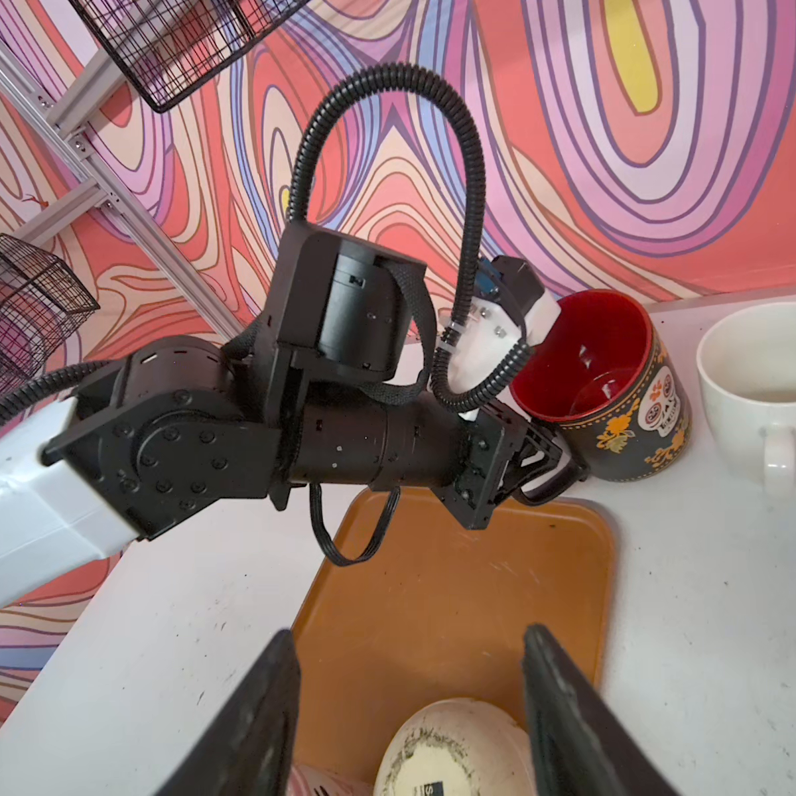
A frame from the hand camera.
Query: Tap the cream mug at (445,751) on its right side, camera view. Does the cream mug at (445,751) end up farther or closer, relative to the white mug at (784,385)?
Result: farther
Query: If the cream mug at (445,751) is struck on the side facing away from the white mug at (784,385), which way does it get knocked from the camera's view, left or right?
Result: right
